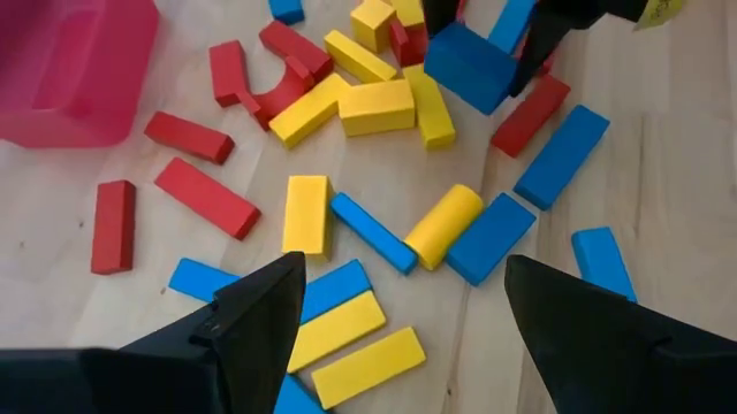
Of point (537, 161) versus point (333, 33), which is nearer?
point (537, 161)

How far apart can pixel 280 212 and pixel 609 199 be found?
0.859ft

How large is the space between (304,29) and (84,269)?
292mm

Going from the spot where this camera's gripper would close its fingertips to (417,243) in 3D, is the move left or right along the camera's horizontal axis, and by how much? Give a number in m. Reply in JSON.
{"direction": "right", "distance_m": 0.022}

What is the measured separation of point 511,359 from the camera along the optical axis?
25.7 cm

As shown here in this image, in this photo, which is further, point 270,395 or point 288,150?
point 288,150

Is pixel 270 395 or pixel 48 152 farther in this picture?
pixel 48 152

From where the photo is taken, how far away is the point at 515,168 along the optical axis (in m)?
0.30

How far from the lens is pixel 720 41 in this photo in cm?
32.9

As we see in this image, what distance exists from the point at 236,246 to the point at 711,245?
360mm

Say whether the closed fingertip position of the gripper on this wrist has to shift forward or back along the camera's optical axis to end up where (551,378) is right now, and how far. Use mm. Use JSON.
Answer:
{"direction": "back", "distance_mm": 25}

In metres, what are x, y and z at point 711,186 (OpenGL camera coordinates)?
(0.263, 0.018, -0.286)

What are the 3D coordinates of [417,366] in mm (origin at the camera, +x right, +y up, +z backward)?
(32, -109, -260)

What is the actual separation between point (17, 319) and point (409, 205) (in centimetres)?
32.3

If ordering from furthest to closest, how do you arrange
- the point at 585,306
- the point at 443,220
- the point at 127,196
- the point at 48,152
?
the point at 48,152 > the point at 127,196 > the point at 443,220 > the point at 585,306

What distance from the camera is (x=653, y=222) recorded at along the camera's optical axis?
0.28 metres

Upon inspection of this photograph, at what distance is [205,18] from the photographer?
15.13 inches

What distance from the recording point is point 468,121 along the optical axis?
32.1 cm

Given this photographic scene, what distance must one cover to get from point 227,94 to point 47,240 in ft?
0.64

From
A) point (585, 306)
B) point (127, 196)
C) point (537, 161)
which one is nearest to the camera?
point (585, 306)

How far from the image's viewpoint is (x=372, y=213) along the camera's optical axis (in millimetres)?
300

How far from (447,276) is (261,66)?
0.857 feet

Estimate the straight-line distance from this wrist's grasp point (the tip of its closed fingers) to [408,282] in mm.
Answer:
175

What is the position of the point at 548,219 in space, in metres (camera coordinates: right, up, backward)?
(0.137, -0.007, -0.288)

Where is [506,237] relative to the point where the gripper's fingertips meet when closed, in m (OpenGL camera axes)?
(0.082, 0.001, -0.147)

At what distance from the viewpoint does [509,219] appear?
26.1cm

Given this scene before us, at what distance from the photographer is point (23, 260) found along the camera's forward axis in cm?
30.9
